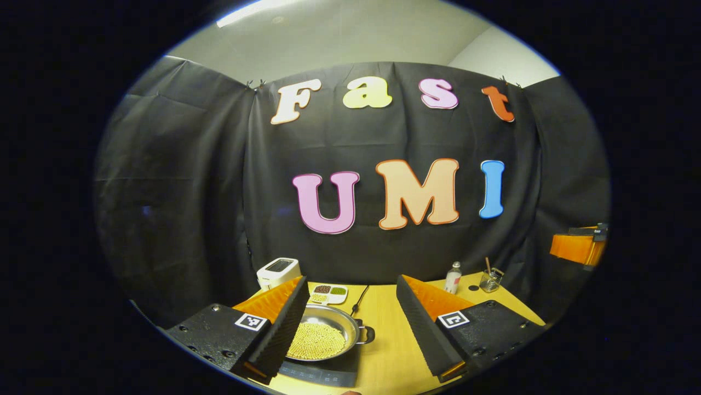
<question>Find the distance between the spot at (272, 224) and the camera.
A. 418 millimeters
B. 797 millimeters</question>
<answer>B</answer>
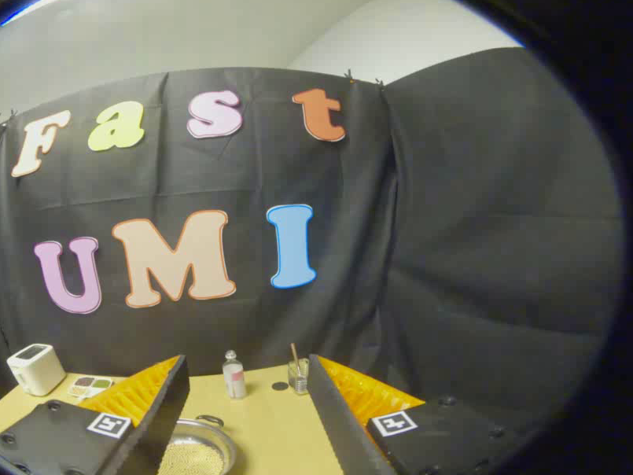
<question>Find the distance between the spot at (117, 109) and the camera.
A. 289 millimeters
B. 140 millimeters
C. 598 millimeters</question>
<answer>C</answer>
